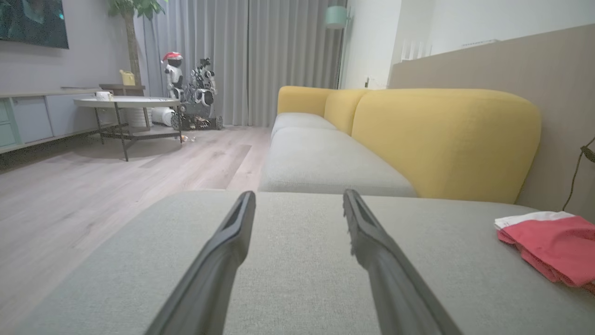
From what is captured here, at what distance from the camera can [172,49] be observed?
3358 mm

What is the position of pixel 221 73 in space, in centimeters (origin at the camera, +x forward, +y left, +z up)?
(353.0, 117.8, 161.8)

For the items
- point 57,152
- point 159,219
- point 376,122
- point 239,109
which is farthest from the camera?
point 239,109

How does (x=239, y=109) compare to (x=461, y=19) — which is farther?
(x=239, y=109)

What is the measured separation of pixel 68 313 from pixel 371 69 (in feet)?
8.490

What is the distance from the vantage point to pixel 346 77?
316.6cm

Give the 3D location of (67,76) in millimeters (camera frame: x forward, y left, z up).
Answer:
(2082, 2210, 978)

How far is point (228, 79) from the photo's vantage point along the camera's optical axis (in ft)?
11.698

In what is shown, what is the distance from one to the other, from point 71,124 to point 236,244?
2625 millimetres

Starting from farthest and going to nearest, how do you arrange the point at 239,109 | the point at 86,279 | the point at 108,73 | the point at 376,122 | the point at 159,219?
1. the point at 239,109
2. the point at 108,73
3. the point at 376,122
4. the point at 159,219
5. the point at 86,279

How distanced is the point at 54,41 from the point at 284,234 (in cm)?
285.6

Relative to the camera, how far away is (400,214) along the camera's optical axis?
0.495m

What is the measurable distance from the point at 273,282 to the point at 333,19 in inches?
135.80

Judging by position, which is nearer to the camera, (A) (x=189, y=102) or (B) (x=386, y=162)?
(B) (x=386, y=162)

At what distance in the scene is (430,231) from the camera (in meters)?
0.436

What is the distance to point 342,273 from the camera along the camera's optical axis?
327 millimetres

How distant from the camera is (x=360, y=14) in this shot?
2715 millimetres

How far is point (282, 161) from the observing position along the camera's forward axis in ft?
2.996

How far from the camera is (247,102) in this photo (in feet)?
12.177

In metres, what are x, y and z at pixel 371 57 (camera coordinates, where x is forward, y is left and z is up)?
(2.264, -0.755, 1.201)

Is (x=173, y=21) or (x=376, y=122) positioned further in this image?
(x=173, y=21)

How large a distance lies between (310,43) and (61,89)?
3085 mm

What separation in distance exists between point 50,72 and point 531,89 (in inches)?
129.79
